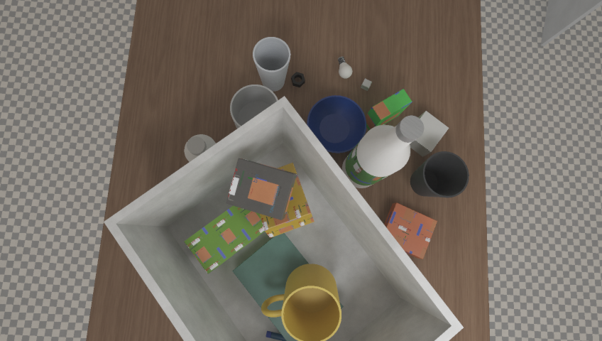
Tell me the distance between the cup seen at [441, 176] and the box seen at [224, 236].
43.3 cm
Which one is more in the foreground, the cup seen at [441, 176] or the box seen at [224, 236]?
the box
What's the depth to the bulb seen at [344, 68]?
74.9 cm
What depth would a depth sensor at the camera report for the nut seen at [300, 77]?
76.3 cm
